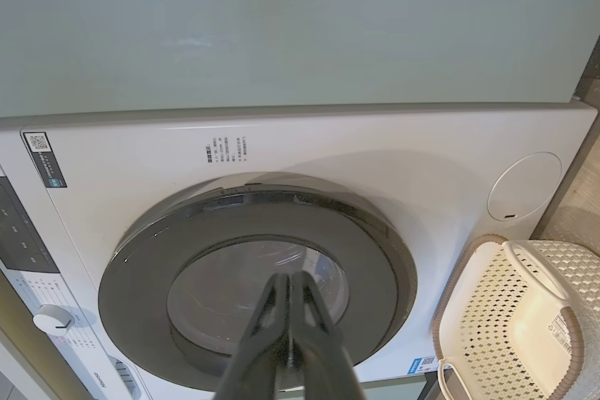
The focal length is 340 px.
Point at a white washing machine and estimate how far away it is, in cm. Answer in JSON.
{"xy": [140, 211], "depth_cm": 39.8}
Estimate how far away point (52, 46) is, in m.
0.283
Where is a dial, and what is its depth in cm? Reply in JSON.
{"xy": [52, 318], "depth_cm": 48.2}
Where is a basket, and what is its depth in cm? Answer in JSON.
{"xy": [546, 327], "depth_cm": 54.2}
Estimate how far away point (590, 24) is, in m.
0.344
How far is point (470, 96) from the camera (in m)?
0.374
